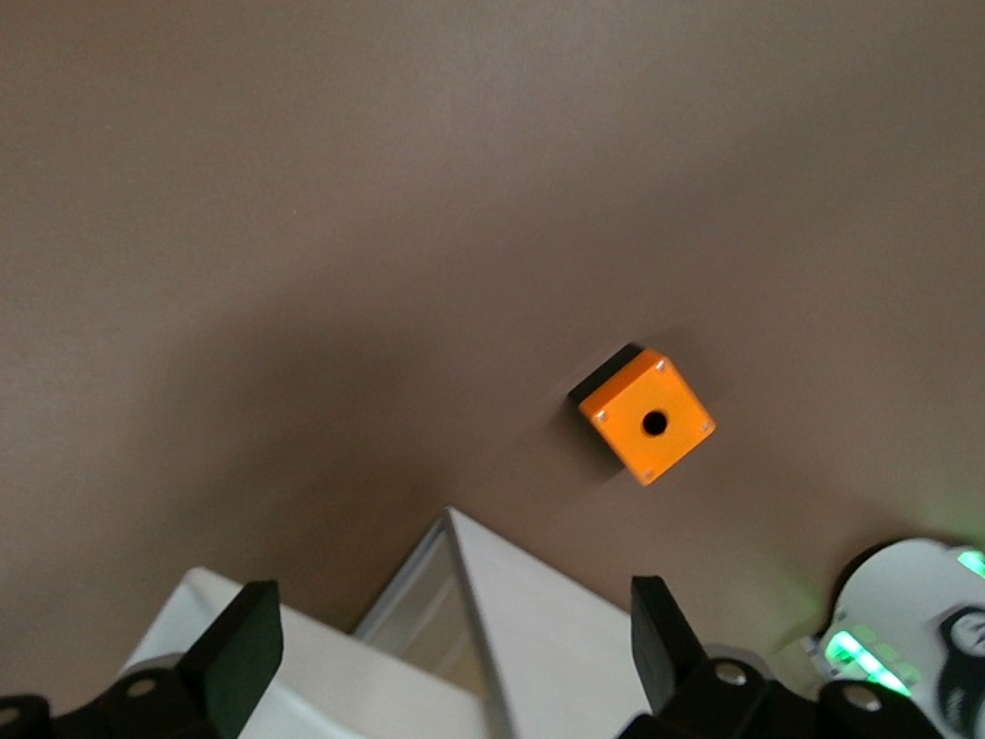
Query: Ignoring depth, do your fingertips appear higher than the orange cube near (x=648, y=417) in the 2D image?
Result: no
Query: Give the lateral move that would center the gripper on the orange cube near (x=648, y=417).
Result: 134 millimetres right
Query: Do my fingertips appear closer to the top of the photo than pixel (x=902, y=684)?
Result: yes
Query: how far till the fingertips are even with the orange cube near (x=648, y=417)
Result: 305 millimetres
